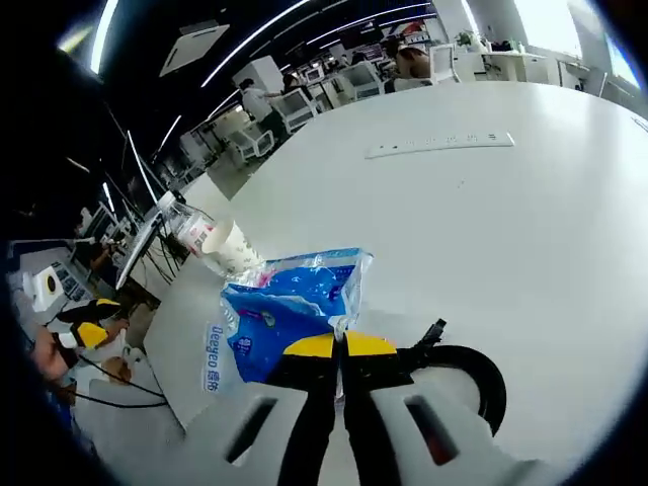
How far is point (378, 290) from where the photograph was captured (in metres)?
0.21

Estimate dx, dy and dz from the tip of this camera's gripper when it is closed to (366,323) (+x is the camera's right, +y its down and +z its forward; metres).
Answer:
(0.019, 0.025, 0.060)

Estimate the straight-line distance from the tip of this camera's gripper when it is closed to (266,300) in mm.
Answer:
64

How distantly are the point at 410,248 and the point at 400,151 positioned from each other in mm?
232

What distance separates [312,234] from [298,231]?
1.26 inches

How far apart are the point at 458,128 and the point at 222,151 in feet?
17.49

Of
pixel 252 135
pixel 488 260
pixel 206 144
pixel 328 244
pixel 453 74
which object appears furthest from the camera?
pixel 206 144

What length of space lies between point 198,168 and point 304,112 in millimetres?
3472

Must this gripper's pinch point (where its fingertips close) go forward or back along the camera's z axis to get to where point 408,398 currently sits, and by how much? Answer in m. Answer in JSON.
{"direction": "back", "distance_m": 0.075}

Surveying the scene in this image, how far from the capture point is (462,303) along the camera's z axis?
0.16 m

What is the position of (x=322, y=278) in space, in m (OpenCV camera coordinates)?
(-0.007, 0.028, 0.141)

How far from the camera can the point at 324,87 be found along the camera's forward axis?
298.8 cm

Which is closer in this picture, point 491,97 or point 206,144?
point 491,97

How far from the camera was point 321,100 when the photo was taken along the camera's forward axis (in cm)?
287.8

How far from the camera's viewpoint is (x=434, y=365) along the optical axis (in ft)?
0.43

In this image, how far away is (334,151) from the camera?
0.50m

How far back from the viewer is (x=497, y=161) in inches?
9.49

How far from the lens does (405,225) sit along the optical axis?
24.7 cm

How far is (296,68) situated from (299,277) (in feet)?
13.41

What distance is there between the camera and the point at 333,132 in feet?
2.05

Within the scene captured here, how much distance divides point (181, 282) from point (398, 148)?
57.5cm

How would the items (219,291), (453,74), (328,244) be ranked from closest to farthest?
(328,244)
(219,291)
(453,74)

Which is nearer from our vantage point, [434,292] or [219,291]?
[434,292]

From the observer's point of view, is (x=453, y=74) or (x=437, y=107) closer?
(x=437, y=107)

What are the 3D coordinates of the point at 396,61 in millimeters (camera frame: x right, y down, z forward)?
(703, -1970, 1720)

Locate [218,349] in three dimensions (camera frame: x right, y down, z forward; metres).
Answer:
(-0.146, 0.143, 0.215)

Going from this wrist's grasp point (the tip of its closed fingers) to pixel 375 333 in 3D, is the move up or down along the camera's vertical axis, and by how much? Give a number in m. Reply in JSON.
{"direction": "down", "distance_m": 0.032}
